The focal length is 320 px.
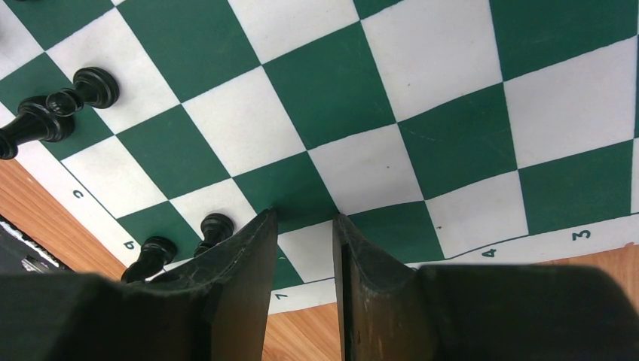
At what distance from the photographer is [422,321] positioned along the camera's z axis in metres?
0.037

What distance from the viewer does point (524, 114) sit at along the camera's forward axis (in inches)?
4.45

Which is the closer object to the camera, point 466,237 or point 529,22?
point 529,22

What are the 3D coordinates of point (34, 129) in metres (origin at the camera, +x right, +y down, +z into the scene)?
(-0.108, -0.019, 0.123)

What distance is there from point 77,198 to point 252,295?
12.2 centimetres

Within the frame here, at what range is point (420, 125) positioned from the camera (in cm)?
11.9

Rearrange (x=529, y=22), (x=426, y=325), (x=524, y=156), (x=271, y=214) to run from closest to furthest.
(x=426, y=325) → (x=529, y=22) → (x=524, y=156) → (x=271, y=214)

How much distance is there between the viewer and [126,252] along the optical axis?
180 millimetres

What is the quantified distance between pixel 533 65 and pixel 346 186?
0.079 m

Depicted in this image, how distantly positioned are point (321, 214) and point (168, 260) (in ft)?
0.288

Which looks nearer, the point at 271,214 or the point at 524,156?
the point at 524,156

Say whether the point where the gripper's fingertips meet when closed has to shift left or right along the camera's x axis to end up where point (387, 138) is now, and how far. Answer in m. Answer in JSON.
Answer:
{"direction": "right", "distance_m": 0.033}

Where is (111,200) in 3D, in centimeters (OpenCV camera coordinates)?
(-10.1, 1.1, 15.9)

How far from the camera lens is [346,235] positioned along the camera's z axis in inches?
4.27

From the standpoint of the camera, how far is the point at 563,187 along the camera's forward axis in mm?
127

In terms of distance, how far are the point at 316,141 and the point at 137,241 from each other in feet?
0.386

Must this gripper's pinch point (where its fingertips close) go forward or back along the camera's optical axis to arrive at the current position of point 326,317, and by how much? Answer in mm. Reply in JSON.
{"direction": "forward", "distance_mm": 44}

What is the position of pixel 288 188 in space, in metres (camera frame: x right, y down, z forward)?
(-0.012, 0.004, 0.143)

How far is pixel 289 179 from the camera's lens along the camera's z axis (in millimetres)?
140

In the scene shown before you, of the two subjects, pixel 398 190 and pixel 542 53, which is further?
pixel 398 190

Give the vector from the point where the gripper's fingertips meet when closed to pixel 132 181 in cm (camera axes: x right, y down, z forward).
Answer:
(-8.0, -1.7, 0.2)

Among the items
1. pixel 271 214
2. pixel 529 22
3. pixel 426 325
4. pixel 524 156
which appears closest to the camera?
pixel 426 325

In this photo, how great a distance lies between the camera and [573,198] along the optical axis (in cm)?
12.9

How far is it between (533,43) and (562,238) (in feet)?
0.291

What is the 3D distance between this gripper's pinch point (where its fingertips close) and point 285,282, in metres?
0.050

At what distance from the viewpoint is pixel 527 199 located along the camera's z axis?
0.132m

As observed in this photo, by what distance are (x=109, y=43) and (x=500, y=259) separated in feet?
0.613
